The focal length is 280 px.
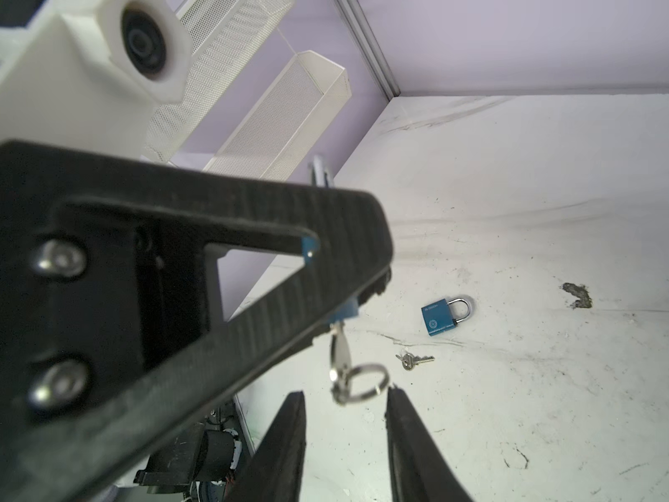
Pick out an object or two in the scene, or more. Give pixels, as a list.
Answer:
- silver key (339, 345)

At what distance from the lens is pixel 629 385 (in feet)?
0.810

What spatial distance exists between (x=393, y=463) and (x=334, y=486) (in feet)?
1.144

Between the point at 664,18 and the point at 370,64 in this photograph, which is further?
the point at 370,64

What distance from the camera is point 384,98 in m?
0.738

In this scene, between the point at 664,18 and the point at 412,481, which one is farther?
the point at 664,18

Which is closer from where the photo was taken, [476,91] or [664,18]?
[664,18]

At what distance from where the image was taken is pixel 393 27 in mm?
586

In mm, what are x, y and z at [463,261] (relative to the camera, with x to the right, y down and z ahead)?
(183, 13, 394)

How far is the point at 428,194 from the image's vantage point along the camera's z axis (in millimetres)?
491

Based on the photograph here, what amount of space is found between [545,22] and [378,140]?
0.343 metres

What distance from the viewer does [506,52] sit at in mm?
463

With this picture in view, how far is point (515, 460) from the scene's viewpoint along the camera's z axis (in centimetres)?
27.1

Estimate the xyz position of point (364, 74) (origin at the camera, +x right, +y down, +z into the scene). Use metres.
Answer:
(0.076, -0.411, 0.688)

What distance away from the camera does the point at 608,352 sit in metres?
0.264

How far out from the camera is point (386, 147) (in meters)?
0.627

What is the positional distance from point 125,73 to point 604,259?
42.0cm

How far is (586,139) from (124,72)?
500 millimetres
